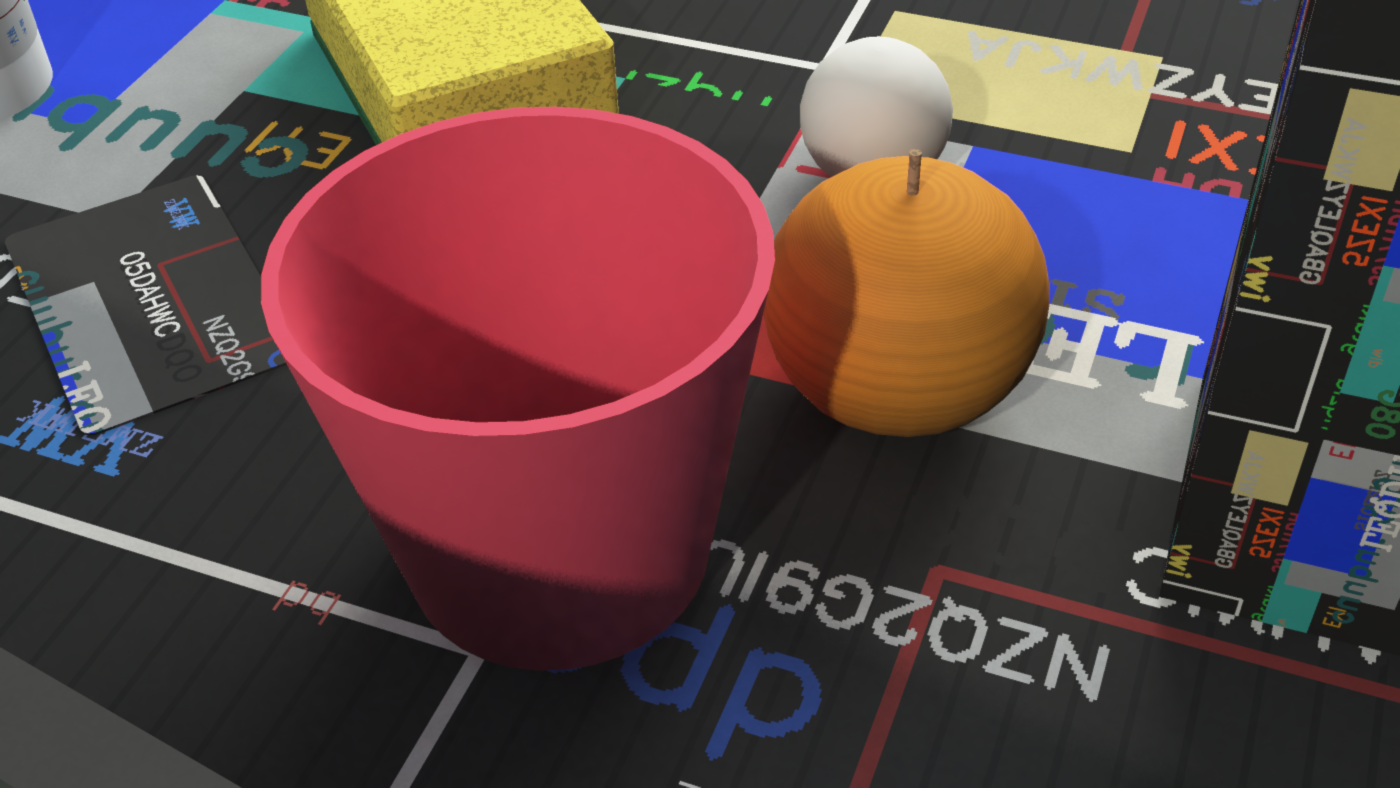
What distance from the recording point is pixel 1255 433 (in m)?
0.297

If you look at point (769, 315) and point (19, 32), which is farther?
point (19, 32)

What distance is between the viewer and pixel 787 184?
1.443 feet

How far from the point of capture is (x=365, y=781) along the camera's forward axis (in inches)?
12.21

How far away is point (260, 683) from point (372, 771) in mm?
33

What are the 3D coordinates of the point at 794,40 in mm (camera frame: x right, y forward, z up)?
(28, 491, 106)

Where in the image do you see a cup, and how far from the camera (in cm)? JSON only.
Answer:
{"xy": [526, 326], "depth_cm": 35.1}

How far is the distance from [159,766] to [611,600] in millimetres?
143

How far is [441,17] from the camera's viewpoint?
444 mm

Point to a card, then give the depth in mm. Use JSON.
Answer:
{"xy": [145, 303], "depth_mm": 411}

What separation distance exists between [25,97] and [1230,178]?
341mm

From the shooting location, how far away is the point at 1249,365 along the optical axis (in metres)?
0.287

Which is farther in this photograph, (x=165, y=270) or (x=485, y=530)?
(x=165, y=270)

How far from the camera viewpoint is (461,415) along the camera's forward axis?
0.355 m

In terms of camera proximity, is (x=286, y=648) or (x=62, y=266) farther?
(x=62, y=266)

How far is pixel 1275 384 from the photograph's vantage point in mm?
288

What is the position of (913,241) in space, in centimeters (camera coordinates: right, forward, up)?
(4.4, 33.3, 3.1)

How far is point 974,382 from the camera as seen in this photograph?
1.116 ft

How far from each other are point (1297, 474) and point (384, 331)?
0.585ft
